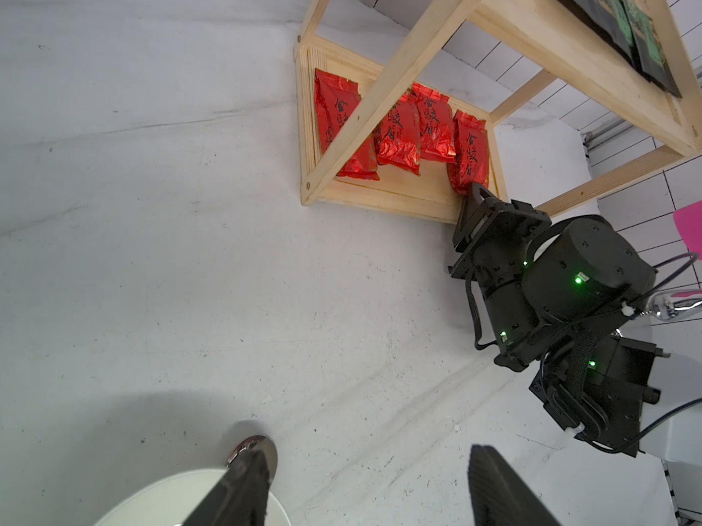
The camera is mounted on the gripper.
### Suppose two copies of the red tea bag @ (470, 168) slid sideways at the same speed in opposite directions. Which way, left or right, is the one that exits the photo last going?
Left.

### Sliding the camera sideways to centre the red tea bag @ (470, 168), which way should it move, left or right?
Right.

